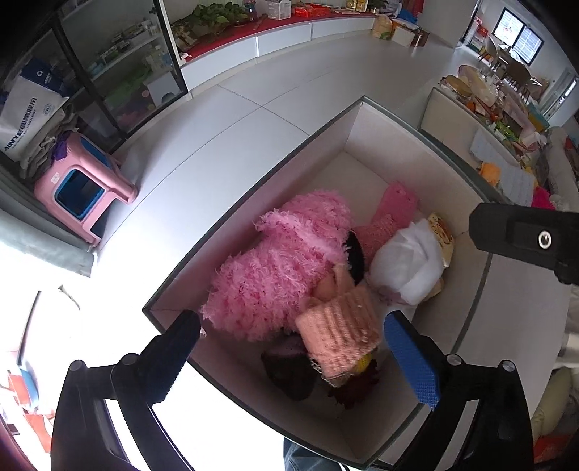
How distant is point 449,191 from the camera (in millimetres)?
201

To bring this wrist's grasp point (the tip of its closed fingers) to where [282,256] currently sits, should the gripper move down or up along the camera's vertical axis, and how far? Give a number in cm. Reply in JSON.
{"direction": "up", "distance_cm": 2.9}

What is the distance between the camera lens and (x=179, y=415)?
2.100 ft

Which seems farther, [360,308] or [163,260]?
[163,260]

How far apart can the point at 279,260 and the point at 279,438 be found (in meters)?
0.883

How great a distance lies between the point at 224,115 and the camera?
3.237 feet

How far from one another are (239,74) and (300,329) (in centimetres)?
155.9

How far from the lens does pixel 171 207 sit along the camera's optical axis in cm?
83.7

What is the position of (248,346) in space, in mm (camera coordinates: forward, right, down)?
(199, -41, 95)

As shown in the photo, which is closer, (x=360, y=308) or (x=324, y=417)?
(x=360, y=308)

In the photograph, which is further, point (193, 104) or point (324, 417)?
point (193, 104)

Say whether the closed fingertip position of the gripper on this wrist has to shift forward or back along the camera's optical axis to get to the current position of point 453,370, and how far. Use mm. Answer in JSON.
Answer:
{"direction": "back", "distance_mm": 76}

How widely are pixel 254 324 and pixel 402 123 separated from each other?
0.230 m

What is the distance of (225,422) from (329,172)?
91.7 centimetres

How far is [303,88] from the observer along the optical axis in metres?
1.067

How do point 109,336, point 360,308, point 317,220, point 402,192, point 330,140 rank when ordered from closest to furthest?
1. point 360,308
2. point 317,220
3. point 330,140
4. point 402,192
5. point 109,336

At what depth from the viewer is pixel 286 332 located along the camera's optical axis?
0.176 meters

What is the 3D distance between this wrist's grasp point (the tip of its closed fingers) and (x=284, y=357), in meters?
0.051

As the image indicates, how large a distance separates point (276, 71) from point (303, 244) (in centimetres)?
149.0

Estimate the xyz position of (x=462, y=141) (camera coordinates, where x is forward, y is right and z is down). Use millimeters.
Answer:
(306, 337, -208)

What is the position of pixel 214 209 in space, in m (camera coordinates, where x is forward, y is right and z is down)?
(0.838, -0.301, -0.149)

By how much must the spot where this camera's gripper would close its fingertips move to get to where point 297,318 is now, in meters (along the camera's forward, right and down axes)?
(0.009, 0.004, 0.011)

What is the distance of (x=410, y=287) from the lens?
5.54 inches

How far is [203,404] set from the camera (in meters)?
0.666

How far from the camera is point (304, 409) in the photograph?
17.7 cm

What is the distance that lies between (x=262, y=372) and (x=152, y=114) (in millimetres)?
1363

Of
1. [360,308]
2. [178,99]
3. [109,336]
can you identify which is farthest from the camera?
[178,99]
